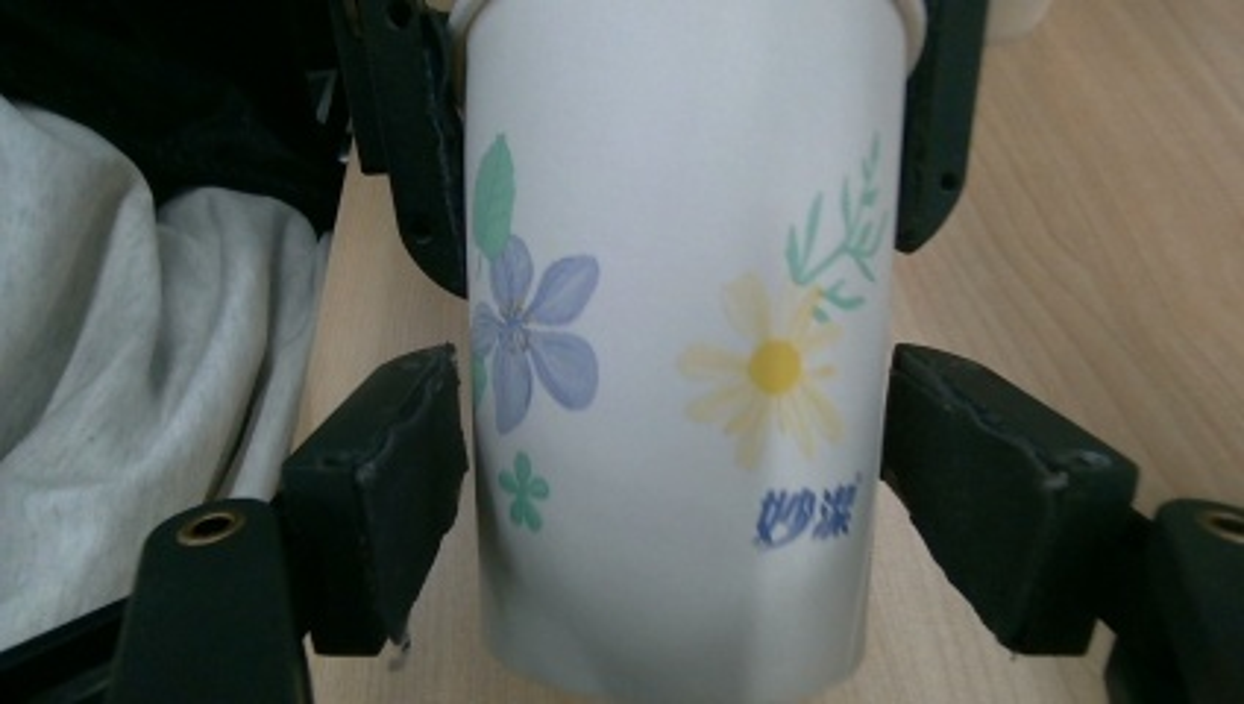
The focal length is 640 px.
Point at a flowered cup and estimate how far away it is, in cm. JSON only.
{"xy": [685, 124], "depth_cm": 6.0}
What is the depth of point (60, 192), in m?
0.184
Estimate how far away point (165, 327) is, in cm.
20.5
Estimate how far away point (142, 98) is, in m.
0.245
